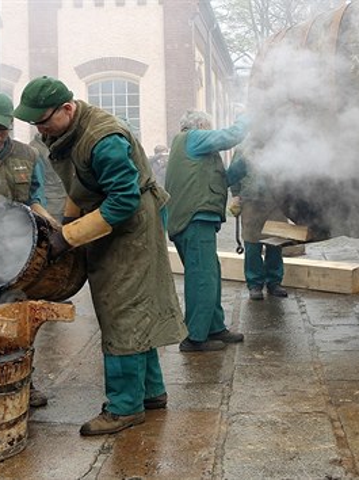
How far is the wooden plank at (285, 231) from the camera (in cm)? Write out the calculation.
Endpoints: (263, 227), (310, 235)
Real span ~ 37.0 cm
Span in pixels = sqrt((310 - 263)**2 + (235 - 227)**2) = 48 px
Focal length ~ 690 px
Depth = focal length * real span / span in pixels = 690 * 37.0 / 48 = 531.9 cm
